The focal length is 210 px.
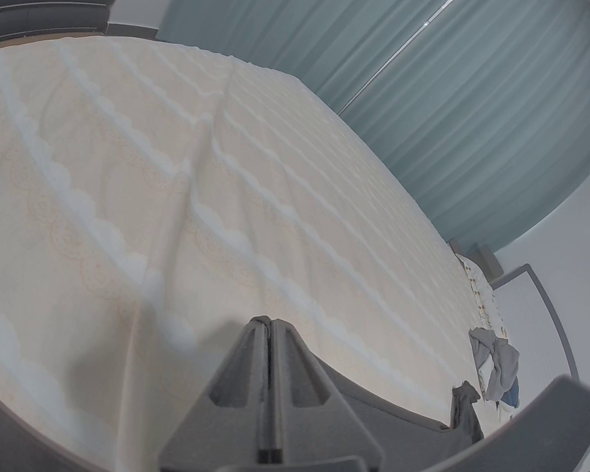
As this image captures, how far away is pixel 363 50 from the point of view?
979 millimetres

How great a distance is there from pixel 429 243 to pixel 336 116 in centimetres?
66.9

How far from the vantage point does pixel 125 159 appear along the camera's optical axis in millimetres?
122

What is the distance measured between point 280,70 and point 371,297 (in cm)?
149.1

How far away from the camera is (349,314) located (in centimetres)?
20.5

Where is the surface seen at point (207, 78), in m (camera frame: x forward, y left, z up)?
(0.276, 0.140, 0.261)

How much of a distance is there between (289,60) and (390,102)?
69.9 cm

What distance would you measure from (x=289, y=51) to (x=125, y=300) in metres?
1.58

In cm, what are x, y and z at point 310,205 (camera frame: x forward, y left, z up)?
(26.6, -2.0, 3.8)

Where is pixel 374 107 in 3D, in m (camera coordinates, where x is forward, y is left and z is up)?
(1.148, -0.513, 0.775)

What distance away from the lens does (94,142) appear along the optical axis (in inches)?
4.22

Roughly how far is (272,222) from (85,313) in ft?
0.52

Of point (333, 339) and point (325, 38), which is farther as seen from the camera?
point (325, 38)

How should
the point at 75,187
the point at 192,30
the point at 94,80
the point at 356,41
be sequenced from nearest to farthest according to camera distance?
1. the point at 75,187
2. the point at 94,80
3. the point at 356,41
4. the point at 192,30

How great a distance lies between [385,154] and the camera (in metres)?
1.29

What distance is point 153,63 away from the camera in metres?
0.20

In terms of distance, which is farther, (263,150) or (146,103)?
(263,150)

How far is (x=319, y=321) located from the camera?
0.17m

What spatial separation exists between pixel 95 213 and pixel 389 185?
2.701ft

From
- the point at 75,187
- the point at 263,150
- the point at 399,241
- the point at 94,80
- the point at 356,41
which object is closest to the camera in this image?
the point at 75,187

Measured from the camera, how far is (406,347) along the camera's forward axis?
25.0 cm

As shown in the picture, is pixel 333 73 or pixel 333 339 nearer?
pixel 333 339

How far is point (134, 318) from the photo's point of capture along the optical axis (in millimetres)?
86
